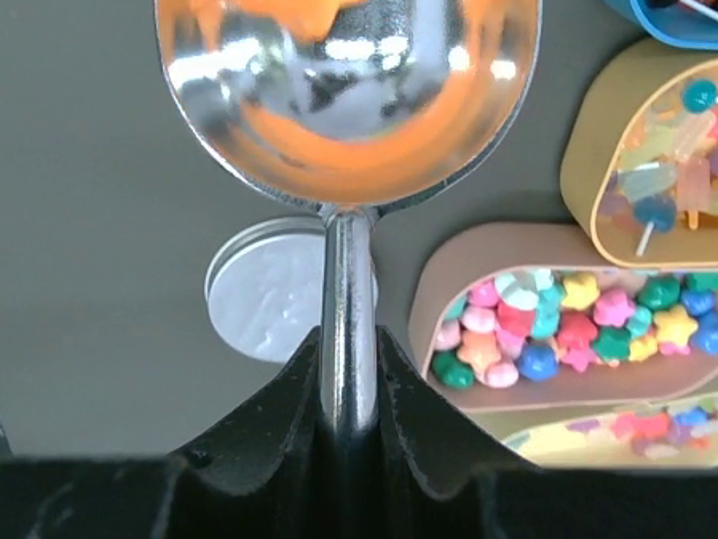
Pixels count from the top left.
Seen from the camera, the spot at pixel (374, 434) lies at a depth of 0.095 m.
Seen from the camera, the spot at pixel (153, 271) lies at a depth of 0.298 m.
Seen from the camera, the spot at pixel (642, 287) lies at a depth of 0.356 m.
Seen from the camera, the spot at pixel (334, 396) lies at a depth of 0.098 m.
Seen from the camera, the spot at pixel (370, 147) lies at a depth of 0.110 m.
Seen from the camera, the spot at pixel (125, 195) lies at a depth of 0.270 m.
